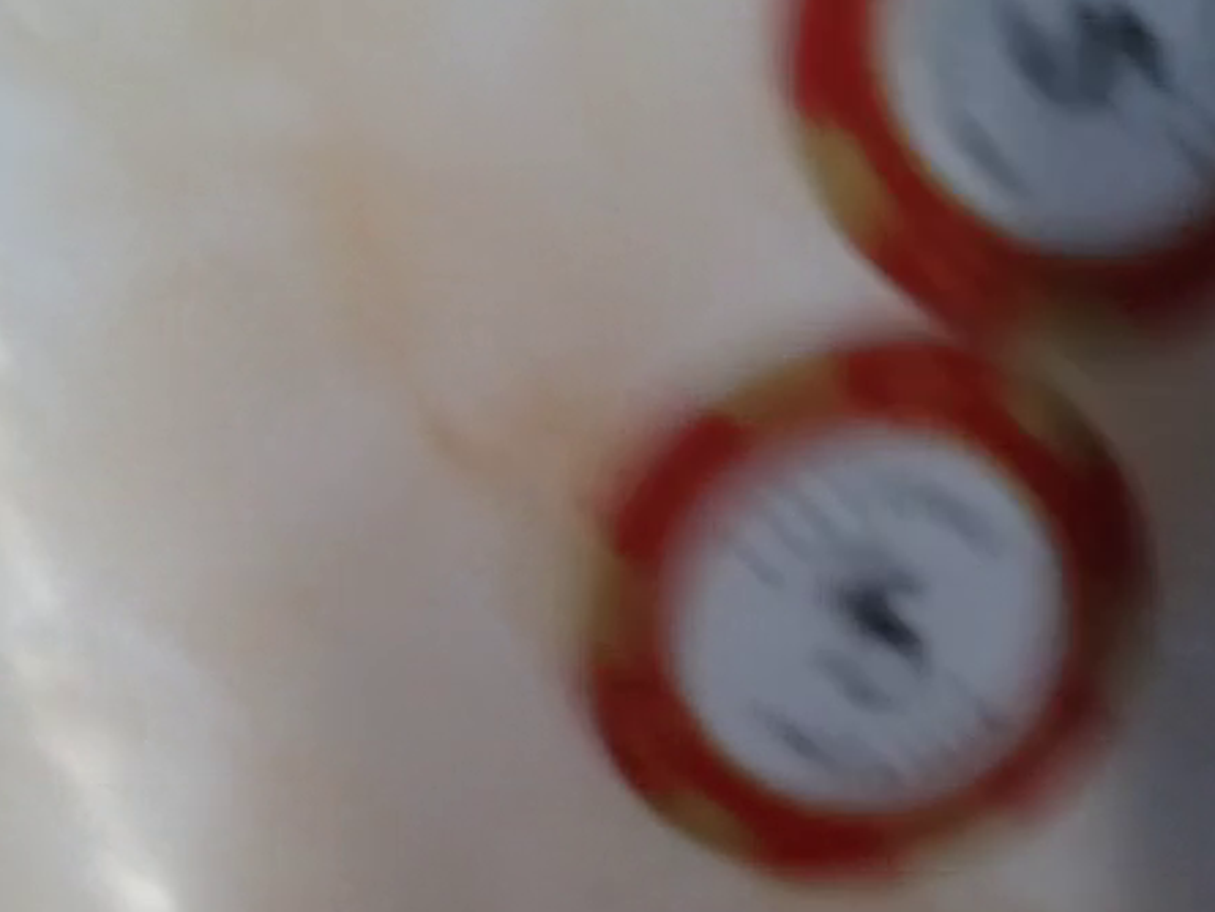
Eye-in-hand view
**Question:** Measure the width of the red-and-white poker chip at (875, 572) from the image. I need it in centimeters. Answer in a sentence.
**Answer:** From the image, the width of the red-and-white poker chip at (875, 572) is estimated at 4.0 cm.

